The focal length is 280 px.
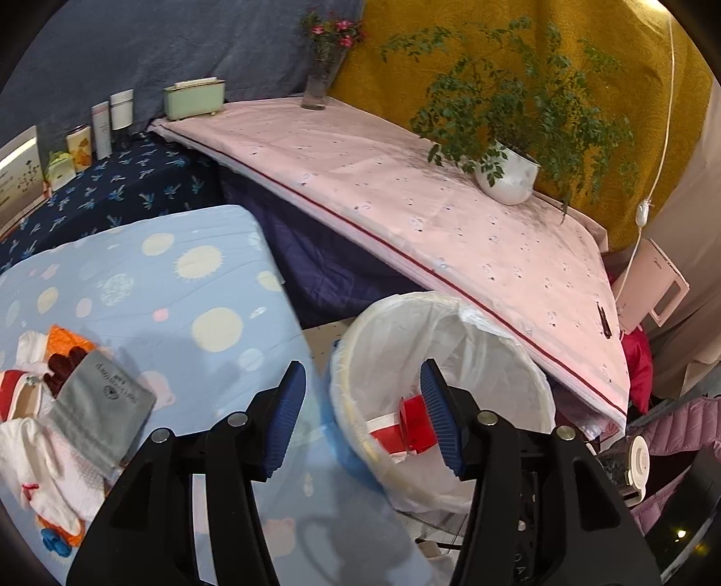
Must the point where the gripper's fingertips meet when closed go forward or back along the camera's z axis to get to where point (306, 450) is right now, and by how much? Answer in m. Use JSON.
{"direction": "forward", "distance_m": 0.069}

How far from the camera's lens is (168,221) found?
345 millimetres

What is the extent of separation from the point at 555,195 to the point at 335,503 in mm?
992

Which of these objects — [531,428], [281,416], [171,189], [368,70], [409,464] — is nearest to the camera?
[281,416]

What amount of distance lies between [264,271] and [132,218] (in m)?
0.50

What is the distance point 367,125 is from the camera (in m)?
0.82

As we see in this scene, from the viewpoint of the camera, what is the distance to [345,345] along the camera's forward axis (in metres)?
0.25

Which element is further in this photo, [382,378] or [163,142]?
[163,142]

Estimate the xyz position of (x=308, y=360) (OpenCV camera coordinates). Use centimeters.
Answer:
(-5.3, 6.8, 26.7)

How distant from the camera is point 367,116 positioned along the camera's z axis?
3.104ft

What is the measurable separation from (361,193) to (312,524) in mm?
433

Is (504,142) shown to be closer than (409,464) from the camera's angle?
No

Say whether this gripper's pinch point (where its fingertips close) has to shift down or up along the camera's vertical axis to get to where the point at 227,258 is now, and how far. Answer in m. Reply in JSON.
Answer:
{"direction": "up", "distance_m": 0.078}

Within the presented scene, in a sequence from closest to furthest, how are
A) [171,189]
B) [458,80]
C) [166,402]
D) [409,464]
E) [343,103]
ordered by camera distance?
[166,402], [409,464], [458,80], [171,189], [343,103]

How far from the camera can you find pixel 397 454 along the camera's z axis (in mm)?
392

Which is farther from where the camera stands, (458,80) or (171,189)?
(171,189)

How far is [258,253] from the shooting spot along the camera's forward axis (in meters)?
0.35

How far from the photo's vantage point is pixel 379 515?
0.17 metres

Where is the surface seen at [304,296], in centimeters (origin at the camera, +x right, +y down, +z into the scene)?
(-16.4, 1.2, 79.4)

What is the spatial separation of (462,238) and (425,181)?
0.684 feet

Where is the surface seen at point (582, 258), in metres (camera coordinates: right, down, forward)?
(0.588, -0.088, 0.561)

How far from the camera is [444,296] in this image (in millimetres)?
341

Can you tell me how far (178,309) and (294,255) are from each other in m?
0.49

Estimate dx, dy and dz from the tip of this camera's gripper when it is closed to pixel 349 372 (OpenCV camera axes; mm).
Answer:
(-10, 34, 104)

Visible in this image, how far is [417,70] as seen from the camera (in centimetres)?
72.9

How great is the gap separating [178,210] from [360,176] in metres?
0.53

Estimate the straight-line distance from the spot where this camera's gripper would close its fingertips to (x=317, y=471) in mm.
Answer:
130
